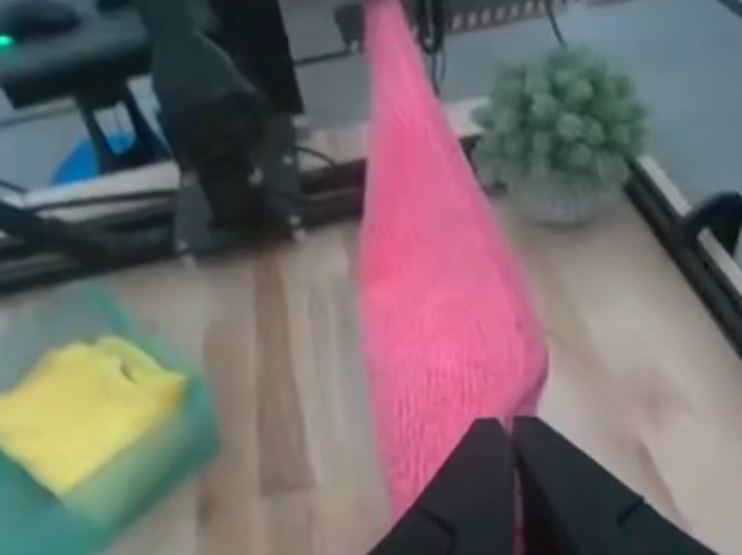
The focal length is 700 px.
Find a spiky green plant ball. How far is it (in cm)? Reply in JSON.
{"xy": [562, 117], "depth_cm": 54.8}
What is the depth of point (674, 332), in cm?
53.7
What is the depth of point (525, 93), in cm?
56.4
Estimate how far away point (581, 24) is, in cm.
290.4
